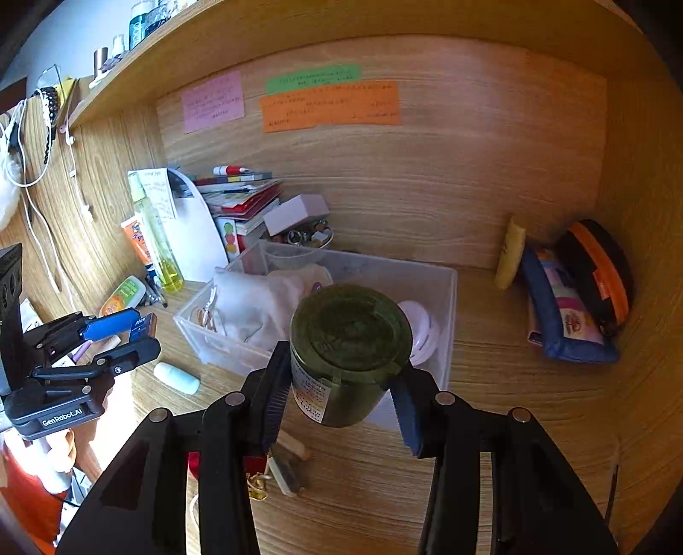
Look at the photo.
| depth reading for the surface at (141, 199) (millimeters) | 306 |
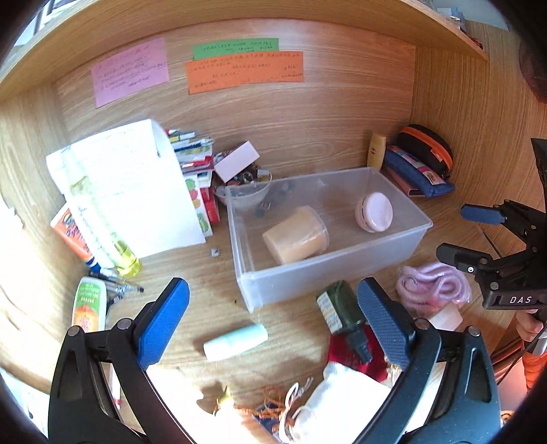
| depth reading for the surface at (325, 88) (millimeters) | 345 |
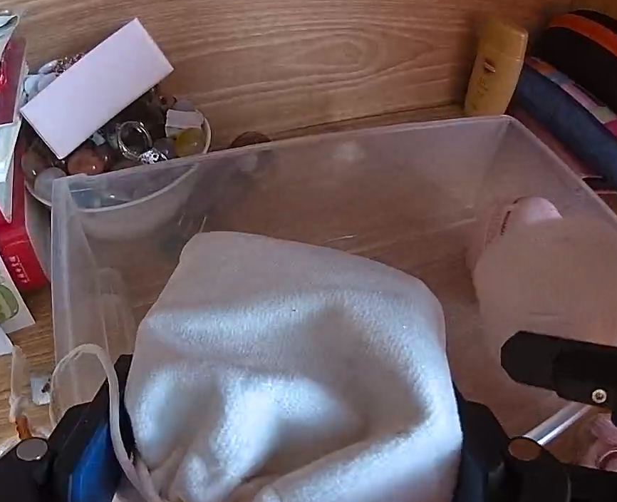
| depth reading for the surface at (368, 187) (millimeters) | 236 |
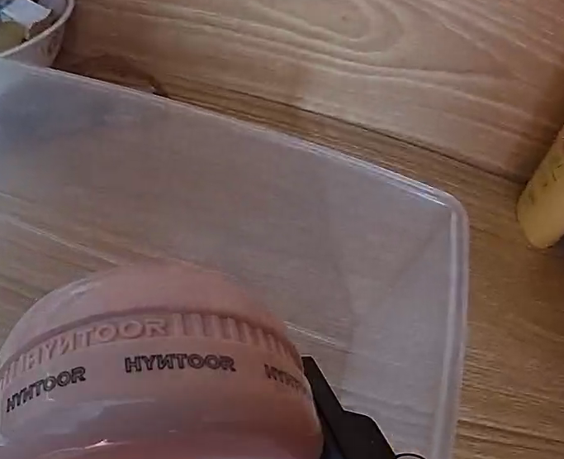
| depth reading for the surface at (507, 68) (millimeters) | 242 |
